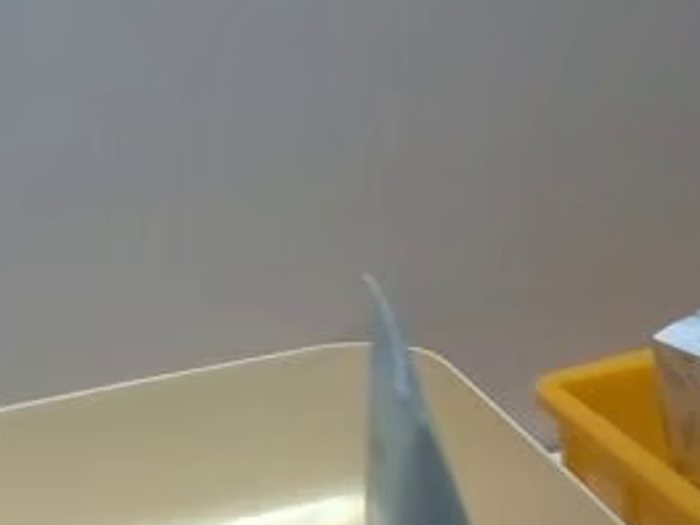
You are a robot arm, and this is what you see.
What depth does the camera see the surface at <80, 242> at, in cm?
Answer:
About 45.4 centimeters.
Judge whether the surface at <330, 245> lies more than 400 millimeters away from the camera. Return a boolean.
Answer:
True
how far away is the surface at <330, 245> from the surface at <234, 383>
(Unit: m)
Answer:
0.076 meters or so.
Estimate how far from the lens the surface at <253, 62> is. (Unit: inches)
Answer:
17.8 inches from the camera.
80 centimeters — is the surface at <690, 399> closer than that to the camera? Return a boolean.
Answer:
True
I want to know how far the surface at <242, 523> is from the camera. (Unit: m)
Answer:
Somewhere near 0.479 meters.
